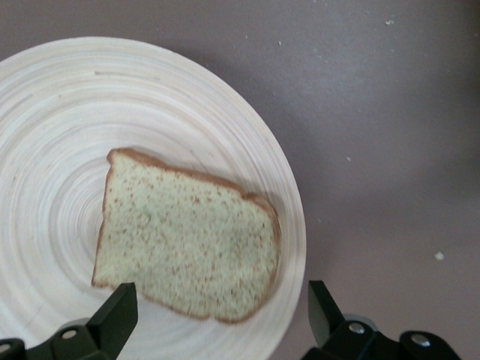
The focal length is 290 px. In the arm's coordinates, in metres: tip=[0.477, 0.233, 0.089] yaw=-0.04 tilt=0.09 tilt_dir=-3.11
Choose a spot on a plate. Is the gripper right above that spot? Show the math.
Plate: pixel (61, 104)
Going straight down, the gripper lands at: (231, 258)
Offset right in the image: about -0.120 m
Offset up in the image: about 0.109 m
Image right, in the arm's axes = (cos(yaw), sin(yaw)) = (cos(-0.04), sin(-0.04)) = (0.999, -0.040)
Image up, in the arm's axes = (-sin(yaw), cos(yaw)) = (0.040, 0.999)
Move = offset right * image right + offset up * image up = -0.120 * (0.999, -0.040) + 0.109 * (0.040, 0.999) = (-0.116, 0.114) m
New position = tip + move = (0.477, 0.233) + (-0.116, 0.114) = (0.361, 0.347) m
Length of the move = sqrt((-0.116)^2 + 0.114^2) = 0.163 m
Lined up (within 0.02 m)? 0.163 >= 0.02, so no
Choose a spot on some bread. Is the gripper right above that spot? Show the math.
Bread: pixel (187, 237)
Going straight down, the gripper lands at: (231, 258)
Offset right in the image: about -0.031 m
Offset up in the image: about 0.015 m
Image right, in the arm's axes = (cos(yaw), sin(yaw)) = (cos(-0.04), sin(-0.04)) = (0.999, -0.040)
Image up, in the arm's axes = (-sin(yaw), cos(yaw)) = (0.040, 0.999)
Move = offset right * image right + offset up * image up = -0.031 * (0.999, -0.040) + 0.015 * (0.040, 0.999) = (-0.030, 0.016) m
New position = tip + move = (0.477, 0.233) + (-0.030, 0.016) = (0.447, 0.249) m
Length of the move = sqrt((-0.030)^2 + 0.016^2) = 0.034 m
Lined up (within 0.02 m)? 0.034 >= 0.02, so no
